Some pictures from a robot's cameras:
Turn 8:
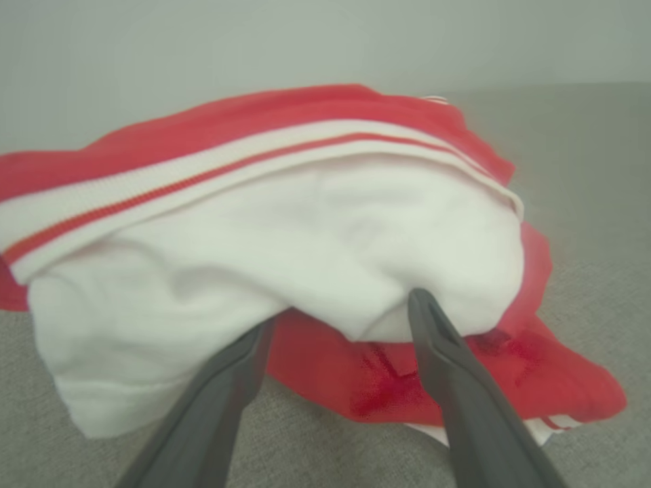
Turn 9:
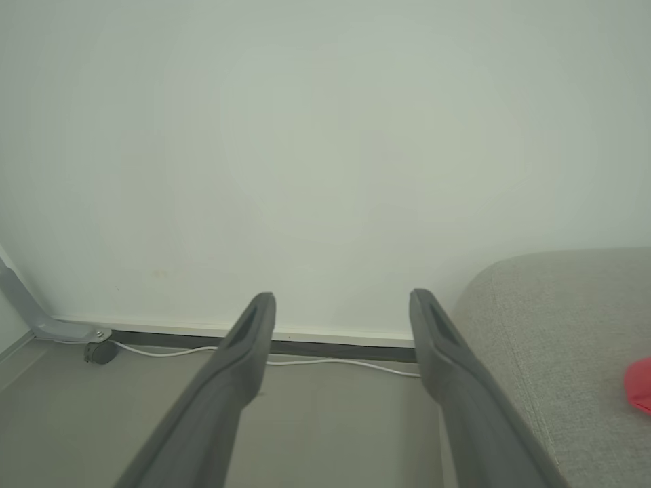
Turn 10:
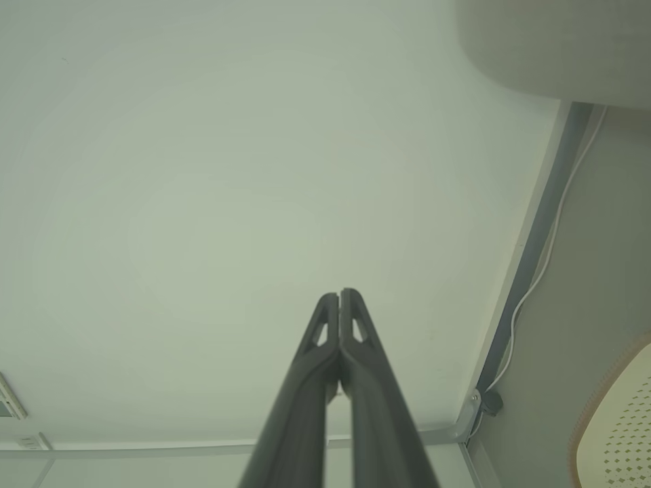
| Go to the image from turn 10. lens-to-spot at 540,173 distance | 26.1 in |
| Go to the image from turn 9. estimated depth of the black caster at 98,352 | 30.7 in |
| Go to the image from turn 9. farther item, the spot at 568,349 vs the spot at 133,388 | the spot at 133,388 |
